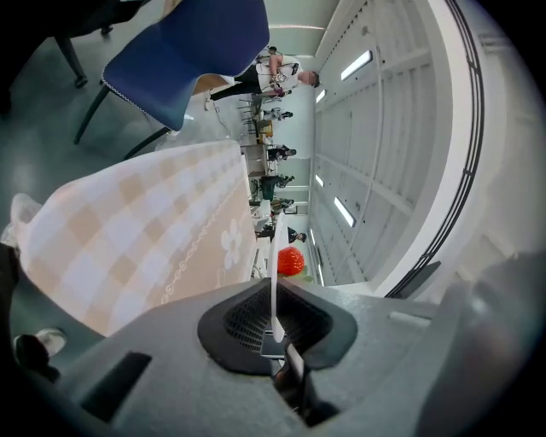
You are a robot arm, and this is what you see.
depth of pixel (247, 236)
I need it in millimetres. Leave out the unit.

622

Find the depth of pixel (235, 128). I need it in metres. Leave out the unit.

2.704

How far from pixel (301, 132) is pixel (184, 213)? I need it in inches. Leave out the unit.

220.9

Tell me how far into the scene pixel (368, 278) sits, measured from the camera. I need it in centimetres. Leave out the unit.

227.7

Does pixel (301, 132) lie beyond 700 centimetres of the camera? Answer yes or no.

no

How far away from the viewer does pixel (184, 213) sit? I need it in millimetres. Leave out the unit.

218

